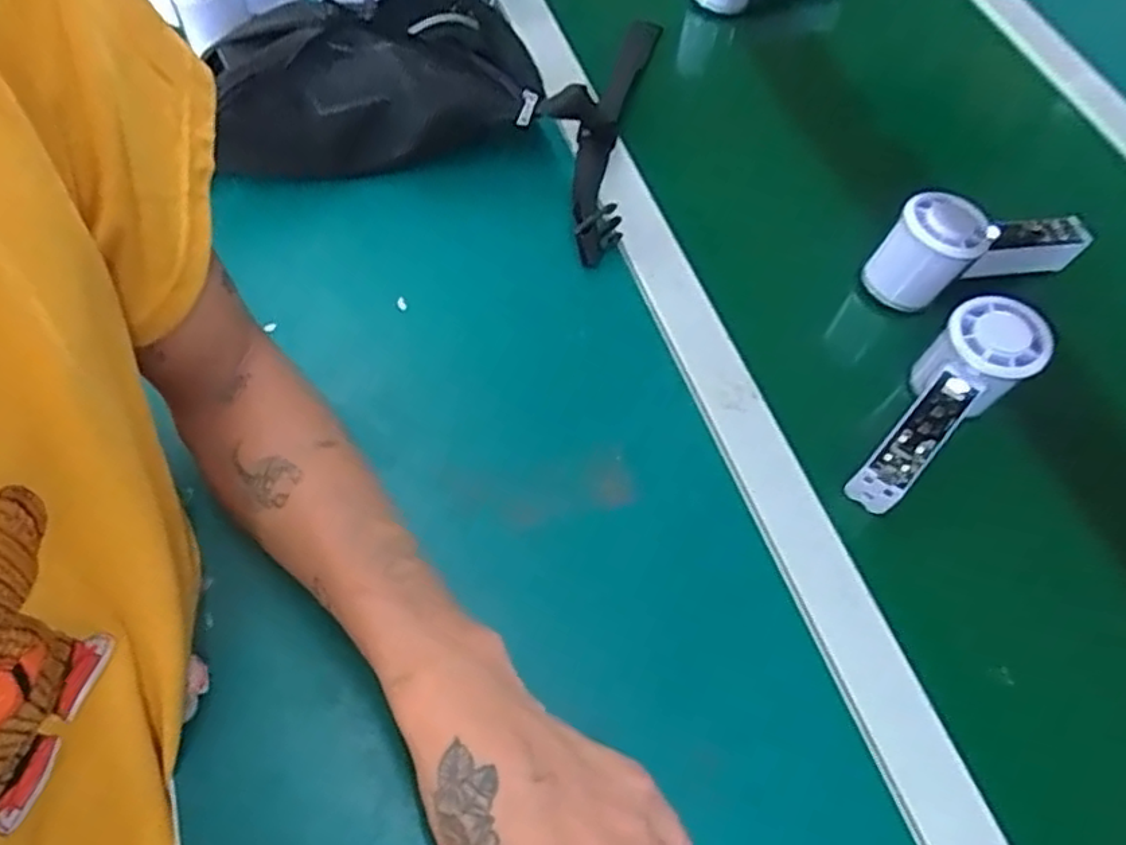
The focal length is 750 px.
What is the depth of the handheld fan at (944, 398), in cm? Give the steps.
Edge pixels: (844, 495), (1039, 314)
Actual size ~ 16.3 cm
Size in pixels = sqrt((1039 - 844)**2 + (495 - 314)**2) = 266 px
Depth = focal length * actual size / size in pixels = 750 * 16.3 / 266 = 46.0 cm
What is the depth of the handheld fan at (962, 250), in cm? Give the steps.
Edge pixels: (859, 283), (1080, 220)
Actual size ~ 15.9 cm
Size in pixels = sqrt((1080 - 859)**2 + (283 - 220)**2) = 230 px
Depth = focal length * actual size / size in pixels = 750 * 15.9 / 230 = 51.8 cm
